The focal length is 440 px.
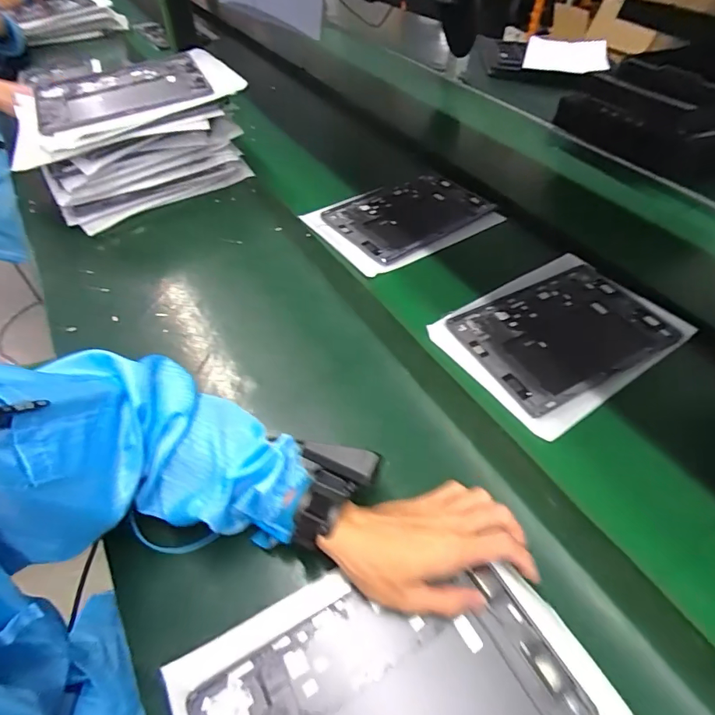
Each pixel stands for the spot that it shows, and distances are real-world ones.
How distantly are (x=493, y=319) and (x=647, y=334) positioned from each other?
196 millimetres

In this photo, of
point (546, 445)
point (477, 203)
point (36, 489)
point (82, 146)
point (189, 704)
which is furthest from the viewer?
point (477, 203)

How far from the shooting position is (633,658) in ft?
1.115

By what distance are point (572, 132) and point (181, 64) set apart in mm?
813

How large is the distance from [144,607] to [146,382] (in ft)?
0.632

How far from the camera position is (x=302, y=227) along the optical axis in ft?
2.359

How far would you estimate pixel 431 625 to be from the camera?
1.176 feet

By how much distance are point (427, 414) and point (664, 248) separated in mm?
601

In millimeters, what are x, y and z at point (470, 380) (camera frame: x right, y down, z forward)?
(133, 27, 521)

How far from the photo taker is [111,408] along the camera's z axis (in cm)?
35.0

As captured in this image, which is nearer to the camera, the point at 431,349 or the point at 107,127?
the point at 431,349

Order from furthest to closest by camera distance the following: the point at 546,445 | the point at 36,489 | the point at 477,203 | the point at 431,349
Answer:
the point at 477,203
the point at 431,349
the point at 546,445
the point at 36,489

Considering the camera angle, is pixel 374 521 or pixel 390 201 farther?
pixel 390 201

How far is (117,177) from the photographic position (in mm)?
715

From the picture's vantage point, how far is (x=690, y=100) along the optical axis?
30.62 inches

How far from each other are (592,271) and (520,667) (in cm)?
52.4

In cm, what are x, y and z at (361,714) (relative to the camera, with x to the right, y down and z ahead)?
(0.3, 26.1, 32.5)

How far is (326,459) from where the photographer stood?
0.397m

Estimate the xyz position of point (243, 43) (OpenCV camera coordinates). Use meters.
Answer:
(-0.379, -1.044, 1.478)

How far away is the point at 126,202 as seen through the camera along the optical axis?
0.741 m

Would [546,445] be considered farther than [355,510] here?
Yes

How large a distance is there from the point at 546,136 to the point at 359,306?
27.90 inches

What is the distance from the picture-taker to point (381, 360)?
0.557 meters
